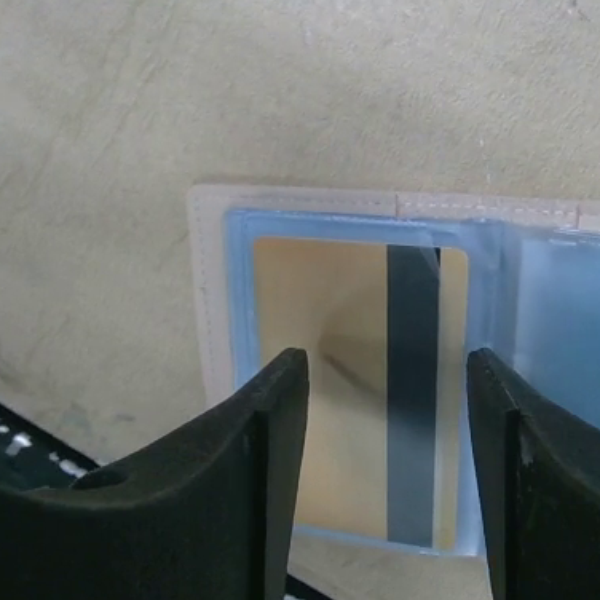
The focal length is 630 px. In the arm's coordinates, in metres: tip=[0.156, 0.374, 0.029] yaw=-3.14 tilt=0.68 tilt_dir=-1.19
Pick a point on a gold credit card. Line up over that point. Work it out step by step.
Gold credit card: pixel (334, 303)
Going straight down, the gripper lands at: (406, 338)
Gap right in the picture ~ -0.020 m
Gap up in the picture ~ 0.009 m
Picture right, in the arm's axes = (cos(yaw), sin(yaw)) = (cos(-3.14), sin(-3.14)) = (-1.000, -0.002)
Picture up, in the arm's axes = (-sin(yaw), cos(yaw)) = (0.002, -1.000)
Move = gap right * picture right + gap up * picture up = -0.020 * (-1.000, -0.002) + 0.009 * (0.002, -1.000) = (0.020, -0.009) m
Goal = tip + move = (0.156, 0.374) + (0.020, -0.009) = (0.176, 0.365) m
Length of the move = sqrt(0.020**2 + (-0.009)**2) = 0.022 m
Lined up before moving (within 0.02 m)? 0.022 >= 0.02, so no
